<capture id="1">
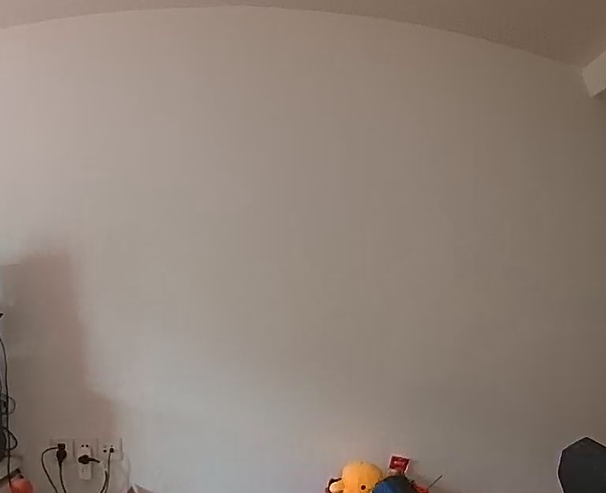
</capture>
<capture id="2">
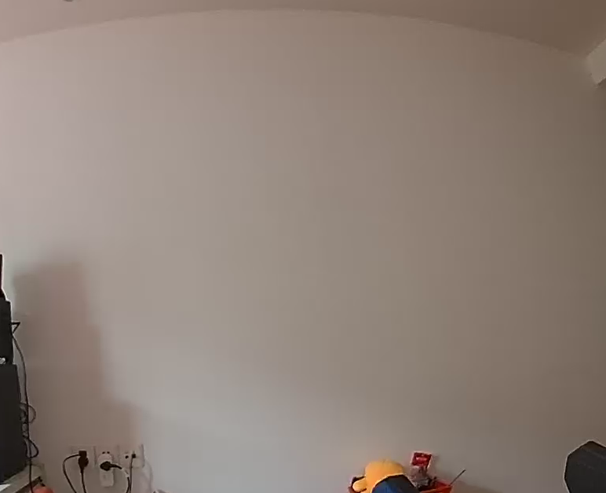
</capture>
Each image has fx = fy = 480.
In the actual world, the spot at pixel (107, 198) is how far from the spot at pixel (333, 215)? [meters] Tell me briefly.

I get 0.85 meters.

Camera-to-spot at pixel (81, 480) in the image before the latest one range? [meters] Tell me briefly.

Its depth is about 1.36 meters.

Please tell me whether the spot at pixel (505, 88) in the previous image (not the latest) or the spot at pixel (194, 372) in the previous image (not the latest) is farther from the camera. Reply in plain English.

Probably the spot at pixel (505, 88) in the previous image (not the latest).

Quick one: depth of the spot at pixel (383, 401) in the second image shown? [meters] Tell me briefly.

1.70 meters or so.

